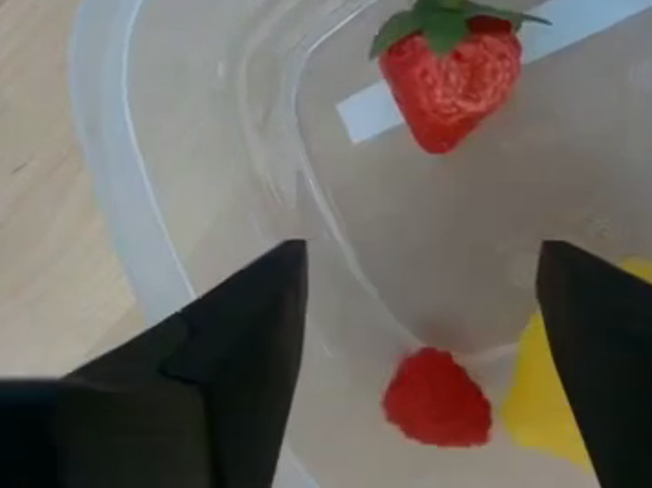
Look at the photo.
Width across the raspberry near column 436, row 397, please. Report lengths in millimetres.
Approx. 29 mm
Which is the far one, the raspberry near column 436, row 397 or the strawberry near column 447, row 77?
The raspberry
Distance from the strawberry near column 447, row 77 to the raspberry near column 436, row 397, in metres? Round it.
Approx. 0.09 m
